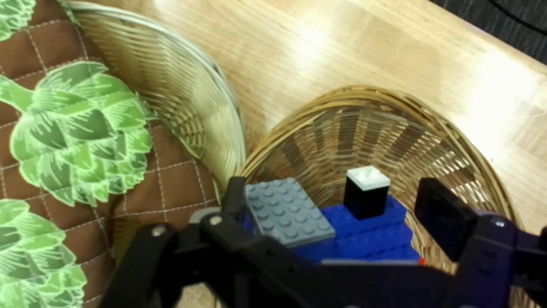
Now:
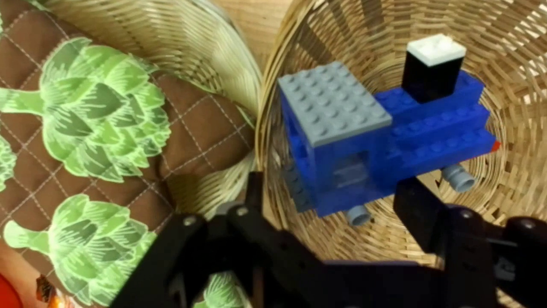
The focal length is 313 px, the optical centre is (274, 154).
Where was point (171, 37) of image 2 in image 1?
[177, 86]
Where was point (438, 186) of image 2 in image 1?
hidden
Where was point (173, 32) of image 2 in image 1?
[181, 84]
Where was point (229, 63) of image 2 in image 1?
[220, 131]
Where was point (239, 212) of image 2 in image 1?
on the gripper
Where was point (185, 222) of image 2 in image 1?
on the gripper
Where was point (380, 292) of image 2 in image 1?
on the gripper
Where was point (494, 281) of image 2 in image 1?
on the gripper
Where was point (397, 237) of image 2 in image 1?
out of view
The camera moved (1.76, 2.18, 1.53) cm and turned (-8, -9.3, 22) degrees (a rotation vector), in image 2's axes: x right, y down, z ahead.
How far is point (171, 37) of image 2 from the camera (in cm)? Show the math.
In image 1: (177, 86)
Lens distortion: small
Without the rotation = (177, 86) rotated by (8, 9.3, -22) degrees = (201, 76)
Shift in y = 76 - 37 = 39 px
Pixels from centre = 76 - 154 = -78 px
Depth = (focal length · move down - pixels from centre · move ahead) / shift = (313 · 2.18 - (-78) · 1.53) / 39 = (682.34 - (-119.34)) / 39 = 801.68 / 39 = 20.6 cm
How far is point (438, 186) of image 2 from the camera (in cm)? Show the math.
In image 1: hidden, so can't triangulate
Estimated depth ≈ 21.4 cm
